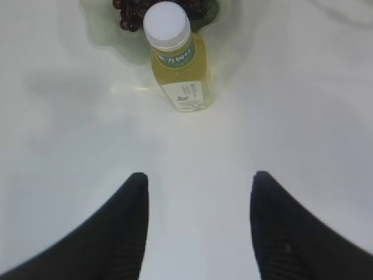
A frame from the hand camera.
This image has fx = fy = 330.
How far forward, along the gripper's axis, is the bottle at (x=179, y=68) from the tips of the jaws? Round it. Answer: 0.23 metres
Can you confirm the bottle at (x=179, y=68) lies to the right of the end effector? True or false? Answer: False
